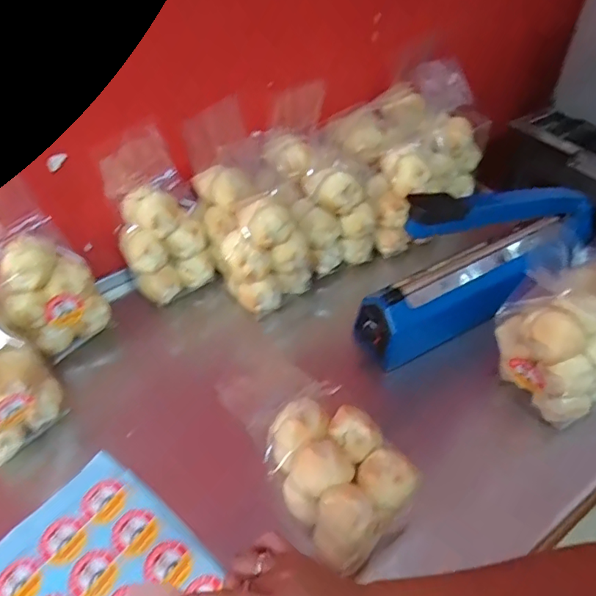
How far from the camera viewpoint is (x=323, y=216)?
2.176 ft

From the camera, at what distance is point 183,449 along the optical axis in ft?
2.18

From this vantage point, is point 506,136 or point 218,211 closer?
point 218,211

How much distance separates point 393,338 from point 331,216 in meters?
0.18

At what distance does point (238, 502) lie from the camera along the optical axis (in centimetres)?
65.2

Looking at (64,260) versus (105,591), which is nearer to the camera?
(105,591)

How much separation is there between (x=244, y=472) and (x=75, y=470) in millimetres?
207

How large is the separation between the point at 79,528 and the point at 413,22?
3.345ft

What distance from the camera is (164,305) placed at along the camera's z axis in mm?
702

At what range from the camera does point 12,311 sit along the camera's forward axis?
0.59m

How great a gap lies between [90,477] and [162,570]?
0.414 ft

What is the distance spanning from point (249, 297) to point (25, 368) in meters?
0.27

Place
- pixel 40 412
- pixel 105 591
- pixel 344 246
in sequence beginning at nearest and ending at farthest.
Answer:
1. pixel 105 591
2. pixel 40 412
3. pixel 344 246

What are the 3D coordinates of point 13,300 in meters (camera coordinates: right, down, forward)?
(-0.327, 0.003, 0.586)

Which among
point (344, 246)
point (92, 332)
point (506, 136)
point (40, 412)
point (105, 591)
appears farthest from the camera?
point (506, 136)

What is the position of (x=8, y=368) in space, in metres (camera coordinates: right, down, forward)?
(-0.286, 0.069, 0.504)

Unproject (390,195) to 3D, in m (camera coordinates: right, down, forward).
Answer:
(0.125, -0.139, 0.691)

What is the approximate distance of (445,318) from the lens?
24.20 inches

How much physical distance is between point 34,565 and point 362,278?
52.4 cm

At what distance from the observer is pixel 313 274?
715 mm

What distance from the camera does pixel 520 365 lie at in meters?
0.54

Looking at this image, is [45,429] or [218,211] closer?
[45,429]

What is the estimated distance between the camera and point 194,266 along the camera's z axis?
69.4 centimetres
